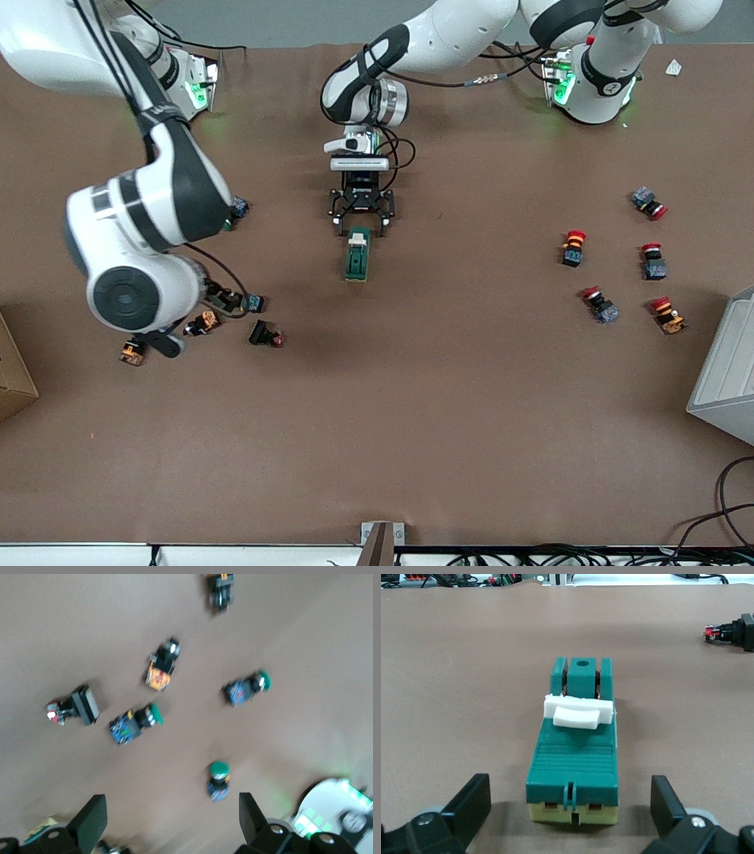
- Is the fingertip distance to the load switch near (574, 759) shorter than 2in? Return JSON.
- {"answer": true}
